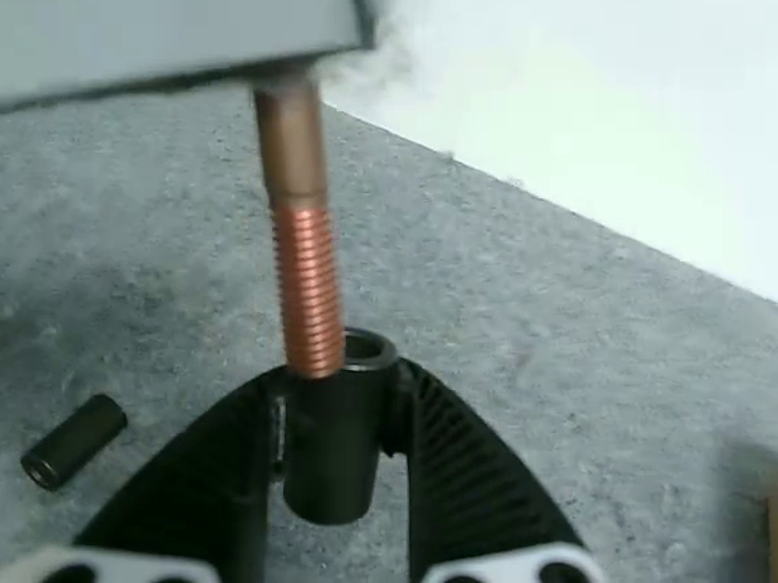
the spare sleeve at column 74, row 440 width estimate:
0.017 m
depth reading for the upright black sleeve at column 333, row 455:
0.118 m
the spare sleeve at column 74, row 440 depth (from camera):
0.220 m
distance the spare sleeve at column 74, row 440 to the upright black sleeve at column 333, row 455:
0.146 m
